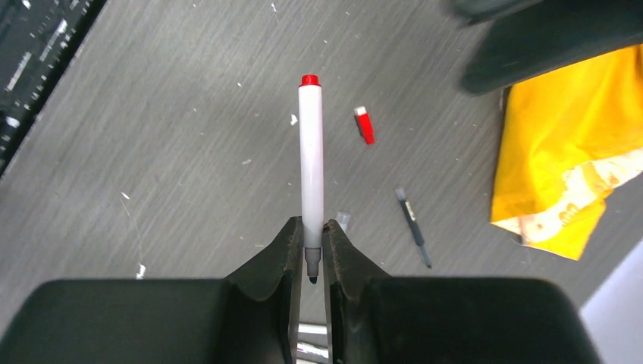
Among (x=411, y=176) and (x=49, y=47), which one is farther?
(x=411, y=176)

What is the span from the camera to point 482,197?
1.323ft

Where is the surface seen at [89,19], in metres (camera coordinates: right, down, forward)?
(-0.199, -0.146, 0.284)

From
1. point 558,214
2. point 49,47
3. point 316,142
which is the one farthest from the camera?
point 558,214

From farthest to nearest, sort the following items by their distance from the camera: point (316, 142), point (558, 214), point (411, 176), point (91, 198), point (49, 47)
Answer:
1. point (558, 214)
2. point (411, 176)
3. point (91, 198)
4. point (49, 47)
5. point (316, 142)

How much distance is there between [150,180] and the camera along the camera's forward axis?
326mm

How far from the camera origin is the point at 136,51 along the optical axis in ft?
0.971

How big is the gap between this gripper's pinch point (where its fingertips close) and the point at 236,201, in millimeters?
216

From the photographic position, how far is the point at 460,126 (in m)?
0.374

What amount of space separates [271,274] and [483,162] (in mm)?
375

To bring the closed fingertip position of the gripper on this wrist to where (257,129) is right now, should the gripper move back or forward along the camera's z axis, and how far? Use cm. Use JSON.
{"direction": "forward", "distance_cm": 18.4}

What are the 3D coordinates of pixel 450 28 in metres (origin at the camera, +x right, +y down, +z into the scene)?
(0.141, -0.166, 0.344)

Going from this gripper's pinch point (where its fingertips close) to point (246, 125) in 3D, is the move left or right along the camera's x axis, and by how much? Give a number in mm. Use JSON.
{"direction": "left", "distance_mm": 69}

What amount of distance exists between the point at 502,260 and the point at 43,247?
0.532m

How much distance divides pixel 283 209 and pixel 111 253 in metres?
0.184

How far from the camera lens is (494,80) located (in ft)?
0.493

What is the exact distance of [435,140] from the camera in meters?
0.373

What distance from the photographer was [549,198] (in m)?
0.344

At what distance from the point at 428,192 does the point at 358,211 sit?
0.290ft

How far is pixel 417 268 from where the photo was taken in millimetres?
412

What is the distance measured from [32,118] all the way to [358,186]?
12.59 inches

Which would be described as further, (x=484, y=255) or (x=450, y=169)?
(x=484, y=255)

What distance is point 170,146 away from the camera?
0.322 meters

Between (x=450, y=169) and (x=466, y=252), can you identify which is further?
(x=466, y=252)

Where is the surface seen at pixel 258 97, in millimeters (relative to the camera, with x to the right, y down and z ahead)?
(-59, -88, 326)

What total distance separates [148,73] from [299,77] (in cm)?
14.2

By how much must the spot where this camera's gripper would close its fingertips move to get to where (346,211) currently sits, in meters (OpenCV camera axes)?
(0.036, 0.011, 0.225)
